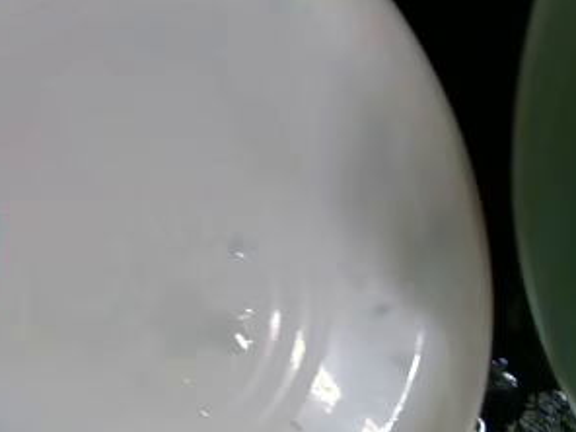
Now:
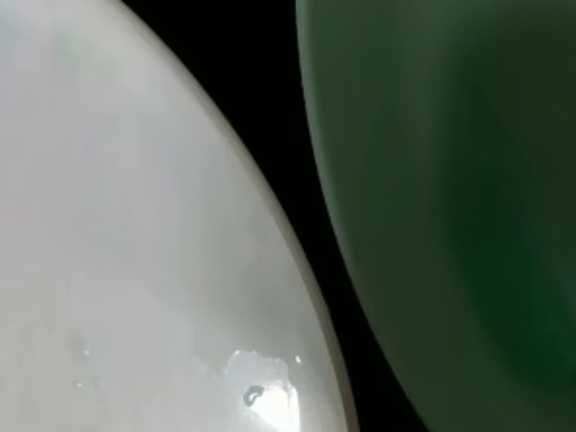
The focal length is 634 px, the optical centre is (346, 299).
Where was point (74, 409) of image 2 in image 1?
[215, 295]
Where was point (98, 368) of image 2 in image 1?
[245, 264]
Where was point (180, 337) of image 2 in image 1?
[325, 250]
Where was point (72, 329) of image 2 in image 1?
[229, 227]
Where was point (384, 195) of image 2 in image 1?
[545, 166]
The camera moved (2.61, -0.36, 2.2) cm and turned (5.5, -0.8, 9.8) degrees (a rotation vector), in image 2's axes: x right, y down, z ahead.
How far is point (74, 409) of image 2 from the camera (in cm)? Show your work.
Match in image 1: (215, 295)
Lens distortion: small
Corrected for the turn = (215, 295) rotated by (-5.5, 0.8, -9.8) degrees = (230, 377)
Parallax in x = 230 - 74 = 156 px
Pixels from centre = 230 - 346 = -116 px
Depth = (focal length * move right - pixels from centre * move ahead) / parallax = (634 * 2.61 - (-116) * 2.2) / 156 = (1654.74 - (-255.2)) / 156 = 1909.94 / 156 = 12.2 cm
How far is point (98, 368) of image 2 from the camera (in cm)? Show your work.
Match in image 1: (245, 264)
Lens distortion: small
Corrected for the turn = (245, 264) rotated by (-5.5, 0.8, -9.8) degrees = (255, 342)
Parallax in x = 255 - 98 = 157 px
Pixels from centre = 255 - 346 = -91 px
Depth = (focal length * move right - pixels from centre * move ahead) / parallax = (634 * 2.61 - (-91) * 2.2) / 157 = (1654.74 - (-200.2)) / 157 = 1854.94 / 157 = 11.8 cm
